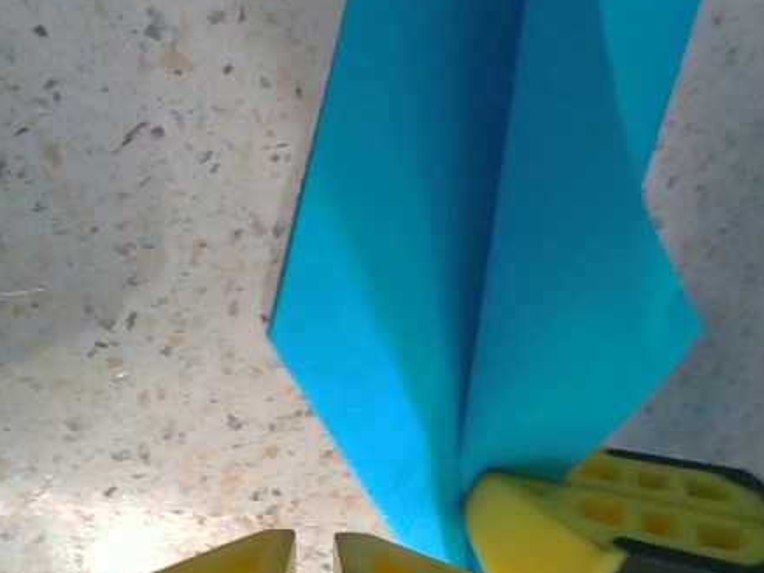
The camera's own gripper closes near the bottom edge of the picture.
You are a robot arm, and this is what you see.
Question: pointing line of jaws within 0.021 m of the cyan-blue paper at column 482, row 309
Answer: No.

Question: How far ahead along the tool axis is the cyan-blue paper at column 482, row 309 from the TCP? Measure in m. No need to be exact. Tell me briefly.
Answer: 0.07 m along the approach axis.

